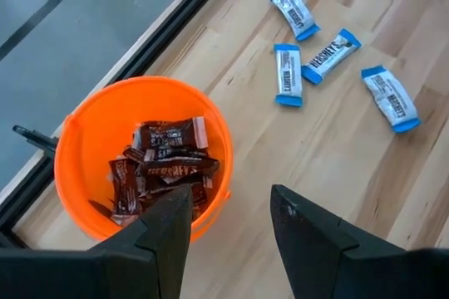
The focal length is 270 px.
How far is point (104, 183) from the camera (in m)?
0.28
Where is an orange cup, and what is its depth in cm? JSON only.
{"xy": [144, 99], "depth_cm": 26.0}
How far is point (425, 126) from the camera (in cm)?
33.1
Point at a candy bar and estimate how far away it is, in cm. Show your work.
Location: (288, 98)
Endpoints: (278, 75), (300, 75)
Size in pixels = 300 - 278 = 22 px
Physical size: about 2.9 cm
Distance from the camera = focal length * physical size / size in pixels = 270 * 2.9 / 22 = 35.6 cm
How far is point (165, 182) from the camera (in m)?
0.27
